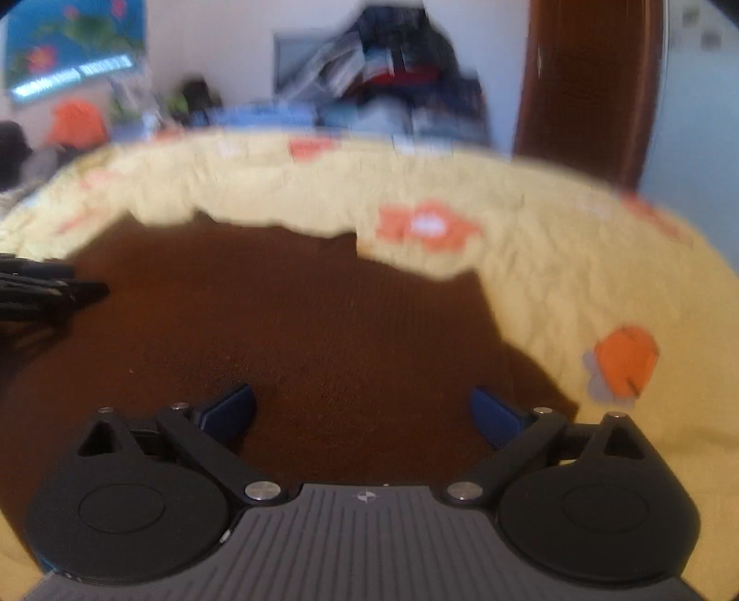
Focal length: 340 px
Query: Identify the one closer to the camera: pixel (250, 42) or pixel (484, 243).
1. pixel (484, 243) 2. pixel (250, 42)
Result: 1.
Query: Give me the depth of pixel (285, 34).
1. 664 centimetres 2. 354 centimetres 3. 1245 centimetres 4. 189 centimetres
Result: 4.
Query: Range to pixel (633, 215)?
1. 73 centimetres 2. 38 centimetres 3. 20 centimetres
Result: 2.
